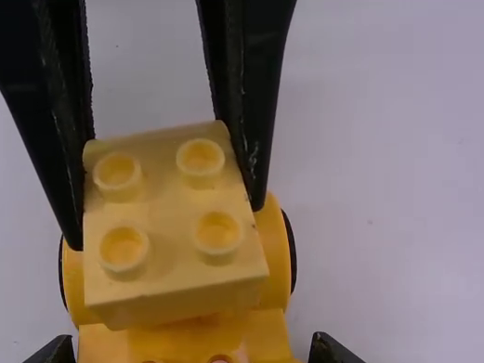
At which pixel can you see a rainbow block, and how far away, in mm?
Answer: The camera can't see the rainbow block from here.
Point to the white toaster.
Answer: I can't tell, because I don't see any white toaster.
Locate the pale block and estimate the distance from the camera (mm).
Answer: (172, 218), 74 millimetres
